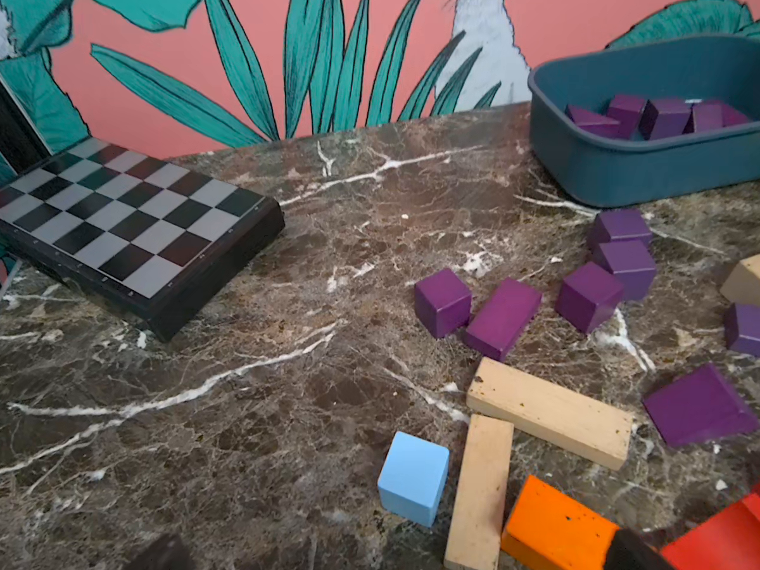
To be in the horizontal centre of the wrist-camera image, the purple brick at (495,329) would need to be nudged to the left.
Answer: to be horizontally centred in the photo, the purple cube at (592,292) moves left.
